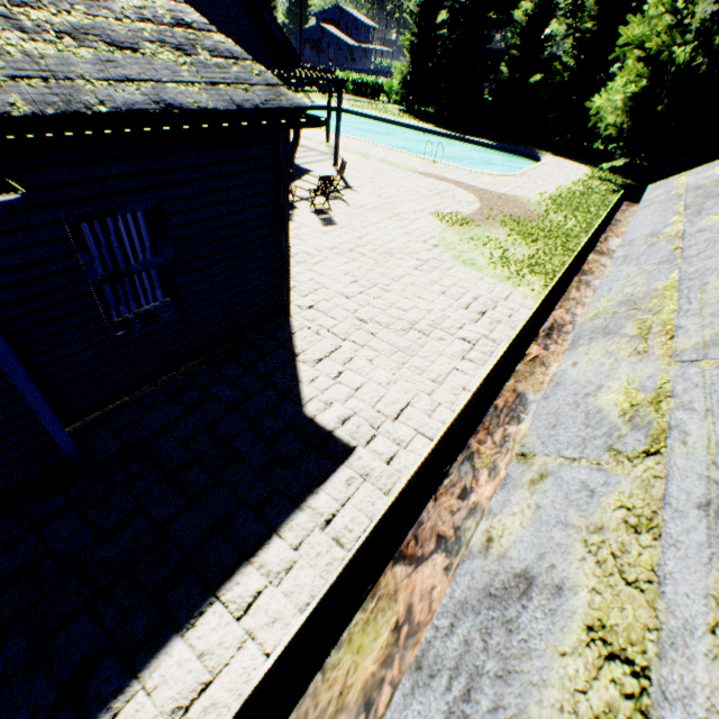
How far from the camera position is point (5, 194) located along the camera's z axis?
8.36 ft

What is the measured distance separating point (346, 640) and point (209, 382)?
5.38m

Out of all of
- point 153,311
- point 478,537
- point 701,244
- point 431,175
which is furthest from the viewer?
point 431,175

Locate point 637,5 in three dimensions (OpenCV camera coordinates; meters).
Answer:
(18.83, -24.00, 24.34)

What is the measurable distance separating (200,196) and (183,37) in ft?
5.45

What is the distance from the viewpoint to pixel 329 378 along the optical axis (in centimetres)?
600

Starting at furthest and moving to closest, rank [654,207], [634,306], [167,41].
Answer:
1. [167,41]
2. [654,207]
3. [634,306]

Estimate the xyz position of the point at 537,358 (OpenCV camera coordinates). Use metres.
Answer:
(0.78, 0.00, 1.58)

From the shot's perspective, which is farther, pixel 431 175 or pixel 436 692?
pixel 431 175

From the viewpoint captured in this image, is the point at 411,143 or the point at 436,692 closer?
the point at 436,692

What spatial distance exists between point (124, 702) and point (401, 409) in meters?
4.25

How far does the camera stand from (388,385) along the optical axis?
237 inches

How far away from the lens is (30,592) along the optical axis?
337 cm

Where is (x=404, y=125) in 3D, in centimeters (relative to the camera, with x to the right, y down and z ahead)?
(370, -1907, 2927)

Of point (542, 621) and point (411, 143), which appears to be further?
point (411, 143)

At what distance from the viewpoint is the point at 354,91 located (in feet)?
136

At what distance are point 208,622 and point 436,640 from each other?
3.75 metres

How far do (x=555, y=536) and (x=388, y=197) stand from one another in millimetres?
14759

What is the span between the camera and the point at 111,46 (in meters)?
3.56

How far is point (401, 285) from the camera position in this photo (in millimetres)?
8656

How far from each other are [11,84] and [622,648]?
15.8ft

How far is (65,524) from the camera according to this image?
3.85 m

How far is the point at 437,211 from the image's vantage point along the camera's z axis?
13.0 m
